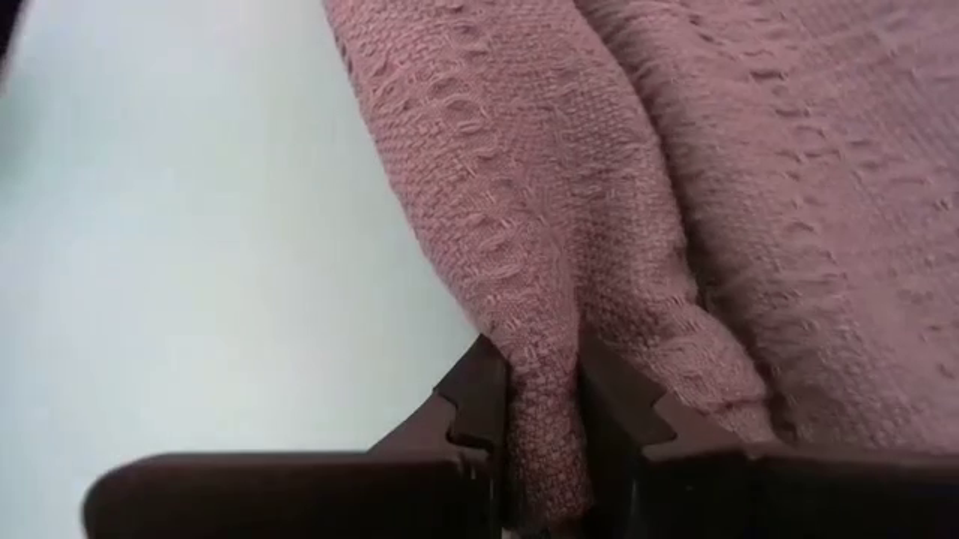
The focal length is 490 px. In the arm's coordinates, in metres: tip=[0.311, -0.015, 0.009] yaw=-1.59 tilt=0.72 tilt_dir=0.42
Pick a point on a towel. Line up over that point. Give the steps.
Towel: pixel (547, 393)
Spot straight below the gripper: (527, 354)
Offset right in the picture ≈ 0.008 m
Offset up in the picture ≈ -0.009 m
Picture right, in the arm's axes = (cos(yaw), sin(yaw)) = (cos(-1.59), sin(-1.59)) = (-0.019, -1.000)
Picture up, in the arm's axes = (-sin(yaw), cos(yaw)) = (1.000, -0.019)
Move = offset right * picture right + offset up * picture up = 0.008 * (-0.019, -1.000) + (-0.009) * (1.000, -0.019) = (-0.009, -0.008) m
Target = tip + move = (0.311, -0.015) + (-0.009, -0.008) = (0.302, -0.023) m
Length of the move = sqrt((-0.009)^2 + (-0.008)^2) = 0.012 m
Lined up to begin with (within 0.02 m)? 0.012 < 0.02, so yes
